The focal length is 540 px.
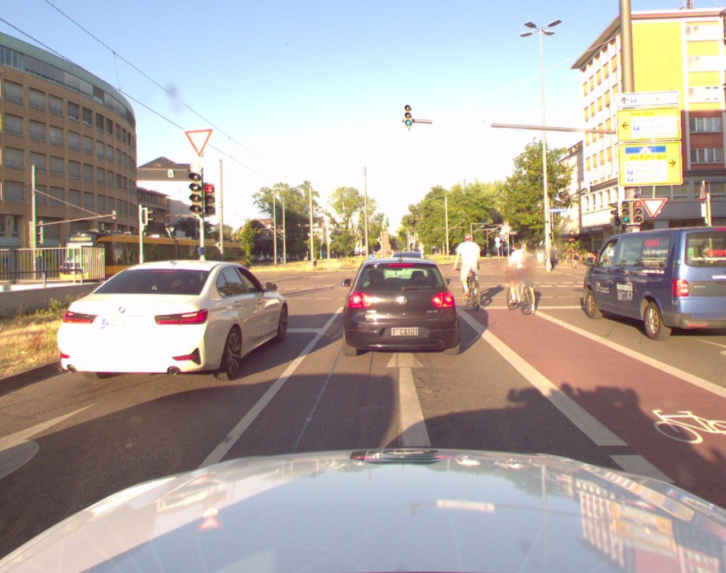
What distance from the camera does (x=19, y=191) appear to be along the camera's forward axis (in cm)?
5911

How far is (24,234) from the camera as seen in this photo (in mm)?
59694

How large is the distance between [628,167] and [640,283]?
1052cm

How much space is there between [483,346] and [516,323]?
306 cm

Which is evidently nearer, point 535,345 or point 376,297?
point 376,297

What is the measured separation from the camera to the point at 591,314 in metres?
12.2

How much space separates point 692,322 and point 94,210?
7421 centimetres

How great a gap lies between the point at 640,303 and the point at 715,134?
47778mm

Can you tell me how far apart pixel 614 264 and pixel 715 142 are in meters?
46.4

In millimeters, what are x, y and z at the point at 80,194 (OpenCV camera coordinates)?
(-34473, -11357, 67579)

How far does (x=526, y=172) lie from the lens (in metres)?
61.4

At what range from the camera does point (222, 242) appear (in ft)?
178

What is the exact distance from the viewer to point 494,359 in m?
7.68

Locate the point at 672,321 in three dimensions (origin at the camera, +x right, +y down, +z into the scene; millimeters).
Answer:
(5013, 543, 8571)

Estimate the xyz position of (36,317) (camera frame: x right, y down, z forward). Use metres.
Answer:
(-7.47, 0.65, 12.92)

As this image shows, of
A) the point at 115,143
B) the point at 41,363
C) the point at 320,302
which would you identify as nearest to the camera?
the point at 41,363

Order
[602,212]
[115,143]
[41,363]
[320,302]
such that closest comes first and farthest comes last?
1. [41,363]
2. [320,302]
3. [602,212]
4. [115,143]

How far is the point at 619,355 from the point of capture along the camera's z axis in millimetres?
7873

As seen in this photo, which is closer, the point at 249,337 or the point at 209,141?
the point at 249,337

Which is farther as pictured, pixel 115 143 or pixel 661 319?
pixel 115 143

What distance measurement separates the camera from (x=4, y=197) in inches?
2268

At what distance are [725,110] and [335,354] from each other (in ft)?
64.6

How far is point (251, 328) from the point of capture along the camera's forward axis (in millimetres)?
7558
